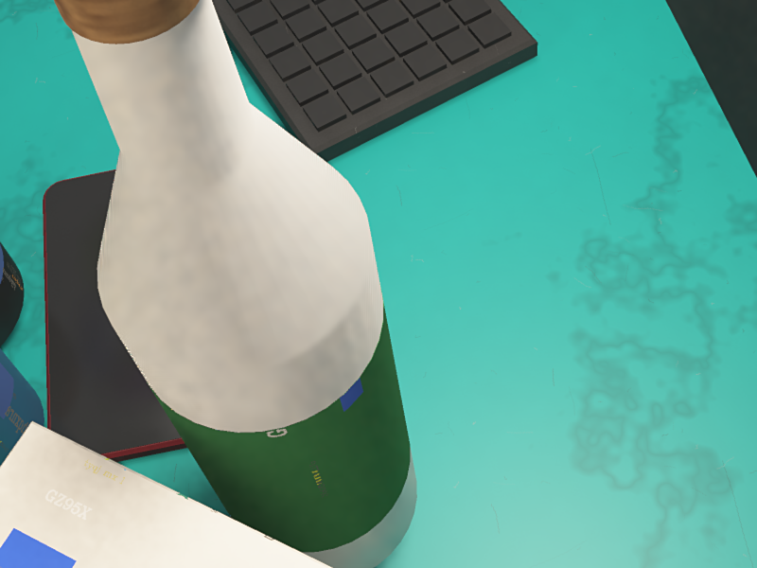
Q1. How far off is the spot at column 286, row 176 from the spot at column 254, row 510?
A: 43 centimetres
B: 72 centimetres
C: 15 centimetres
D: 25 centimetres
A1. C

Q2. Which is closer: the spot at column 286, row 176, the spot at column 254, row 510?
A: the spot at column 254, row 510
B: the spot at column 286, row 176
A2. B

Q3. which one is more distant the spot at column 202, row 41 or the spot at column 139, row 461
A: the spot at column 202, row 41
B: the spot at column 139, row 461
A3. B

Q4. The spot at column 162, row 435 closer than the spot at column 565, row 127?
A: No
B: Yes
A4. B

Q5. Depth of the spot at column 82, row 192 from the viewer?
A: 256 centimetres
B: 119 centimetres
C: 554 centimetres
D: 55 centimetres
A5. D

